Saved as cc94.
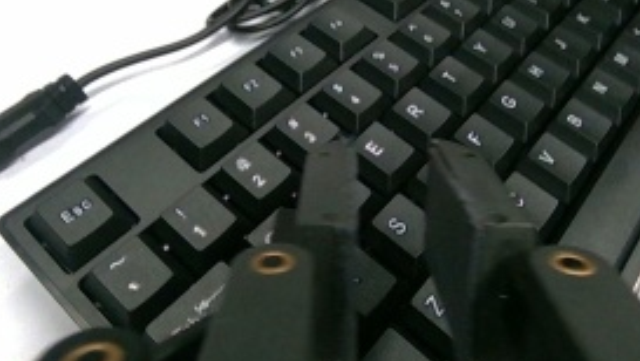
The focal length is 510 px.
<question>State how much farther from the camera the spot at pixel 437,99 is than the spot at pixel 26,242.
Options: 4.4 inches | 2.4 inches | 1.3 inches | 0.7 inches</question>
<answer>1.3 inches</answer>
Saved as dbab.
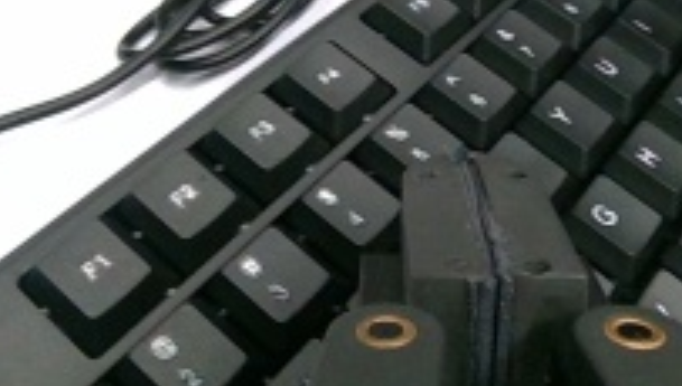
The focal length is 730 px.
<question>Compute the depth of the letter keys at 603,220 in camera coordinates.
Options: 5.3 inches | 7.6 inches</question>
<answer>5.3 inches</answer>
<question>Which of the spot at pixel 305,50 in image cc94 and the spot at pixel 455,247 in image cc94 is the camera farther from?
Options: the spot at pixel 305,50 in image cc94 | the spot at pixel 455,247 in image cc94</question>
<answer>the spot at pixel 305,50 in image cc94</answer>
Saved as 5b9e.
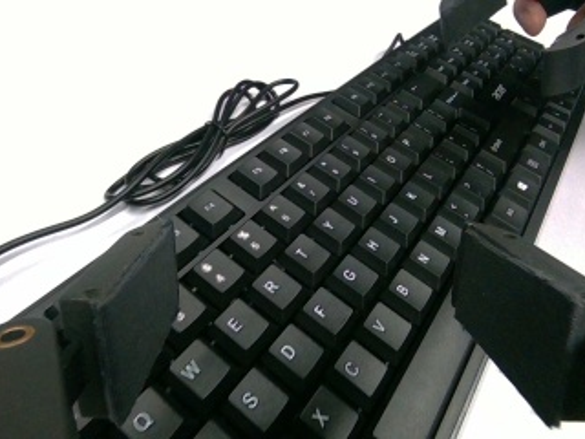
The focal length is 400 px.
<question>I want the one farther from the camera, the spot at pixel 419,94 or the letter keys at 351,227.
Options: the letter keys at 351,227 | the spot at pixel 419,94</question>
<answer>the spot at pixel 419,94</answer>
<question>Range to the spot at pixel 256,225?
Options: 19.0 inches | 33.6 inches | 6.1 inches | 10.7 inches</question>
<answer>6.1 inches</answer>
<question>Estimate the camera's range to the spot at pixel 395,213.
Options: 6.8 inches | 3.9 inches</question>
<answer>6.8 inches</answer>
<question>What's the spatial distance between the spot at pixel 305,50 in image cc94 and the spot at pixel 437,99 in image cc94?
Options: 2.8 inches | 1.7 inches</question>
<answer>1.7 inches</answer>
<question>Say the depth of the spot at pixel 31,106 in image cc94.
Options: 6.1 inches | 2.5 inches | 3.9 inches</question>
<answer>6.1 inches</answer>
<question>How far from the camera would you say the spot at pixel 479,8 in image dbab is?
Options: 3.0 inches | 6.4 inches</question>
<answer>6.4 inches</answer>
